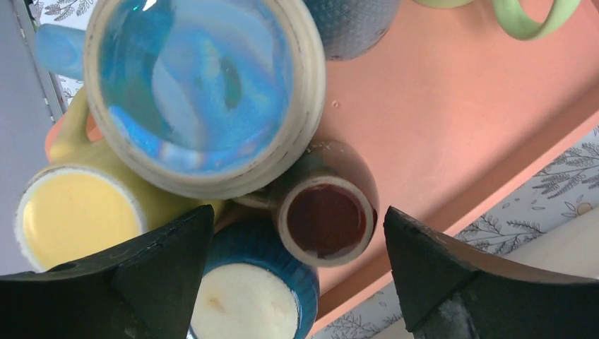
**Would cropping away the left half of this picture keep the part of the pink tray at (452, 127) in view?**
Yes.

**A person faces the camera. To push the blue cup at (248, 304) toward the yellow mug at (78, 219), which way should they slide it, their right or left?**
Right.

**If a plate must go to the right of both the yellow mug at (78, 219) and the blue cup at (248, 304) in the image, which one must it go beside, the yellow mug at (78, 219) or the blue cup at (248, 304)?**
The blue cup.

